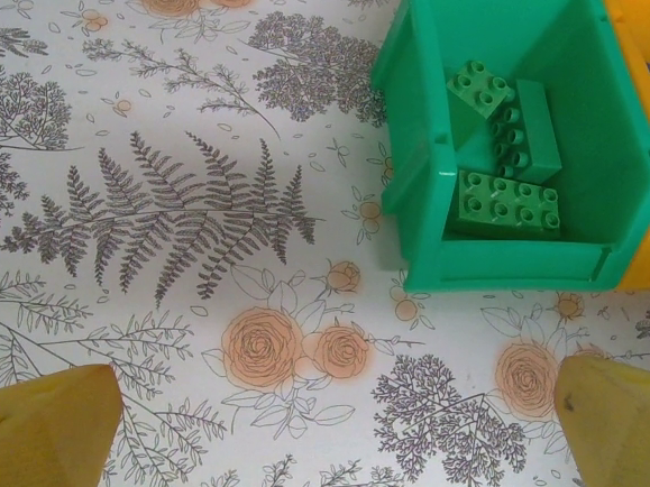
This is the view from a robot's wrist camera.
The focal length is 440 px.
(1) is the green brick seen at x=524, y=140 over 16 mm wide
Solution: yes
(2) Report the longest visible dimension of the green brick seen at x=524, y=140.
Solution: 67 mm
(3) what depth is the orange bin at
Solution: 275 mm
(4) How far from the camera would you say the green brick seen at x=524, y=140 is?
Solution: 264 mm
(5) Can you measure the orange bin seen at x=647, y=14 to the green brick seen at x=524, y=140?
Solution: 118 mm
